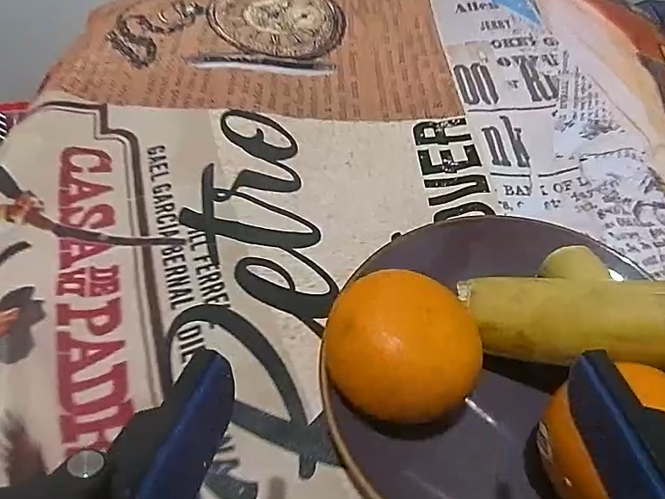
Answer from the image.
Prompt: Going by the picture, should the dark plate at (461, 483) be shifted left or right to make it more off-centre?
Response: right

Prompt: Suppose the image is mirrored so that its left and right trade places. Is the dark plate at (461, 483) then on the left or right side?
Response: left

